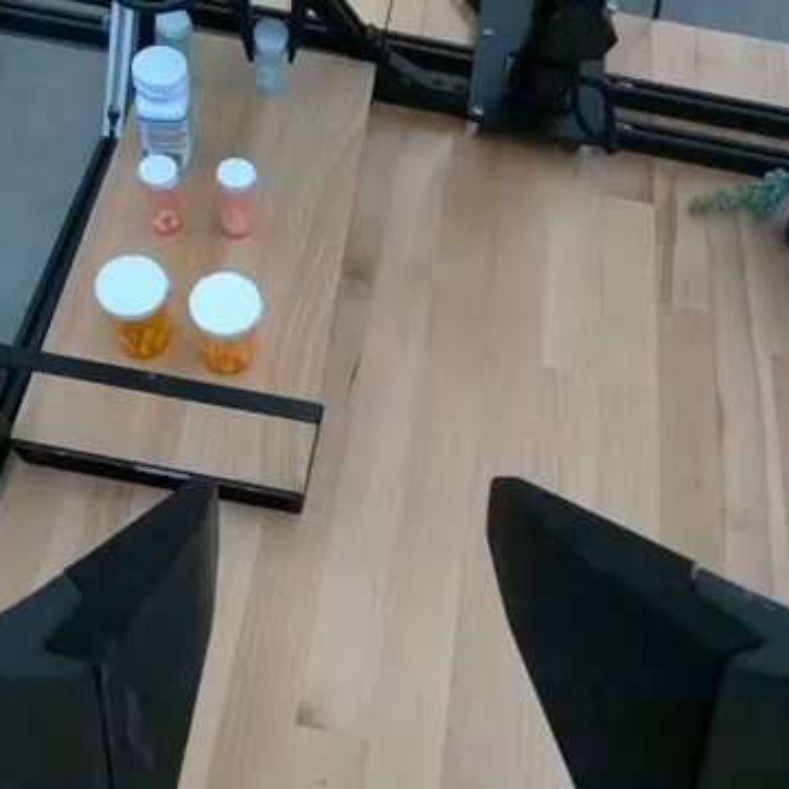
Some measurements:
- From the camera's view, which side of the gripper is the pink bottle near (235, 167) on, left or right?
Options: right | left
- left
- Suppose the image is cut in two down the middle and only the left piece is saved. Is the pink bottle near (235, 167) in the saved piece?
Options: yes | no
- yes
